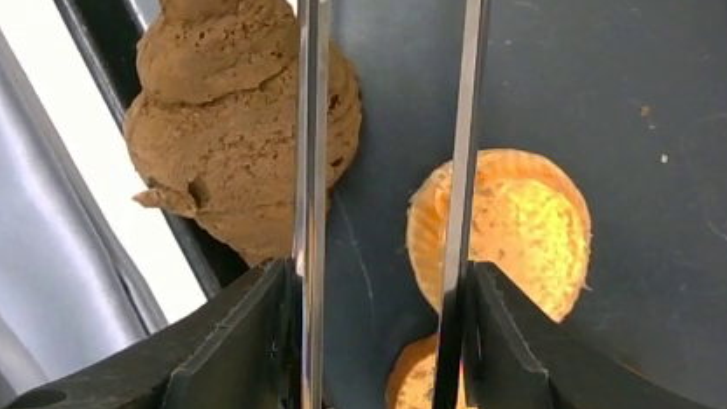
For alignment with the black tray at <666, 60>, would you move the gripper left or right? right
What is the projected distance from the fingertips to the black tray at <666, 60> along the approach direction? about 125 millimeters
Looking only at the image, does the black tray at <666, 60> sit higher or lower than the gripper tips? higher
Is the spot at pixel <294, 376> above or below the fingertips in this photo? below
